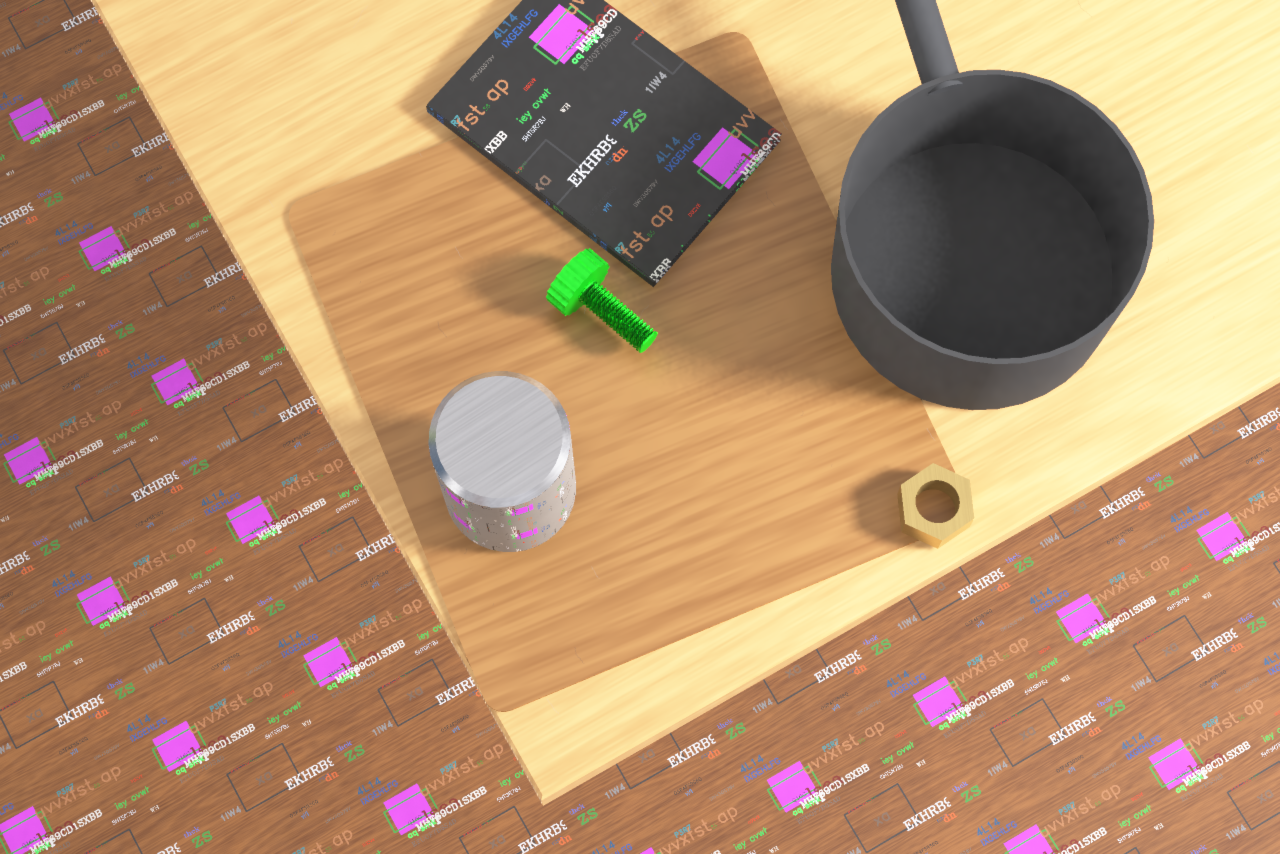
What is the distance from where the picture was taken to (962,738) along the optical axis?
84.48 inches

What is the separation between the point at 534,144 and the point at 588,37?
0.075 m

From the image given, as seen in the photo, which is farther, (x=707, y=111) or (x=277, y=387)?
(x=277, y=387)

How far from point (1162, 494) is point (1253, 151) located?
0.835 meters

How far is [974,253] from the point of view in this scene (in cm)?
138.8

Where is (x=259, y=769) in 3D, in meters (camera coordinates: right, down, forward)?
(-0.339, 0.305, 2.140)

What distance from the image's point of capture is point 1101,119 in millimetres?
1314

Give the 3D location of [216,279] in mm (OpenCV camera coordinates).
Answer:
(-399, -139, 2267)

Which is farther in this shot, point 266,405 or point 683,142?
point 266,405

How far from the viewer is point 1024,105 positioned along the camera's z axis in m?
1.349

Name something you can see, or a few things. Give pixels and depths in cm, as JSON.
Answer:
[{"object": "nut", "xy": [946, 485], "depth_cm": 133.9}, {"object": "book", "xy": [605, 128], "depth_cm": 140.4}]

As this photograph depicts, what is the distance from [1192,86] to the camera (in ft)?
4.670

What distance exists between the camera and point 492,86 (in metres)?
1.411

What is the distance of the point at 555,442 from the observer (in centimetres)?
124.7

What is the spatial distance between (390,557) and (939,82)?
1.006m

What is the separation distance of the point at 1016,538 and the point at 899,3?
3.120 feet

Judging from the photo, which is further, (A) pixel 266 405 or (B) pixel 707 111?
(A) pixel 266 405

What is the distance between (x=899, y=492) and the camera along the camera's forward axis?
134.1 centimetres
